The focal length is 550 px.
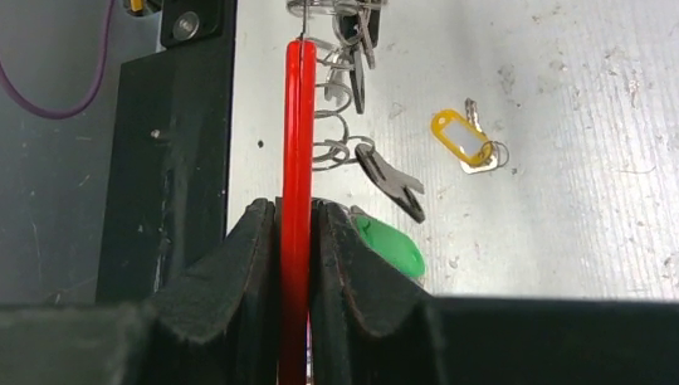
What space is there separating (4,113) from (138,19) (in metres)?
0.208

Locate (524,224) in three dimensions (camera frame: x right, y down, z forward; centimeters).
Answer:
(11.5, 1.9, 35.0)

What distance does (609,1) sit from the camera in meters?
0.359

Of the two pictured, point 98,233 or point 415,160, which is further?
point 98,233

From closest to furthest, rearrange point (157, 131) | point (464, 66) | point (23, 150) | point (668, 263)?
point (668, 263) → point (464, 66) → point (157, 131) → point (23, 150)

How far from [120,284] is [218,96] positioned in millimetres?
185

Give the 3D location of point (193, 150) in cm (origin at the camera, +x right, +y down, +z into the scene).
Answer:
(-12.8, -3.7, 47.0)

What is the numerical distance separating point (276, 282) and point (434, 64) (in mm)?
318

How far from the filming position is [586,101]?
13.82 inches

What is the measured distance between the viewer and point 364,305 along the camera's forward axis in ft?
0.261

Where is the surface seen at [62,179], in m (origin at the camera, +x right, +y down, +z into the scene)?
(-0.278, -0.013, 0.531)

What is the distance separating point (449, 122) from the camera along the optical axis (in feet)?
1.251

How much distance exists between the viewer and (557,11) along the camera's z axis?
37.1 centimetres

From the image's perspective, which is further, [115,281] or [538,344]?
[115,281]

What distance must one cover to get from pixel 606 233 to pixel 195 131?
327mm

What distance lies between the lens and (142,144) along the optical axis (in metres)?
0.495

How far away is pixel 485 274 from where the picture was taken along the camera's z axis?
1.159 ft

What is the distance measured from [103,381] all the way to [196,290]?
54 mm

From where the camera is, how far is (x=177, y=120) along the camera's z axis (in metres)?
0.485

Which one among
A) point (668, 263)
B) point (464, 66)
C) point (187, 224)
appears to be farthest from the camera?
point (187, 224)

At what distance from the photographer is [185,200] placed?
461 millimetres

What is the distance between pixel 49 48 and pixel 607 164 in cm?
57.4

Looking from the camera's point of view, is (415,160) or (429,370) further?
(415,160)
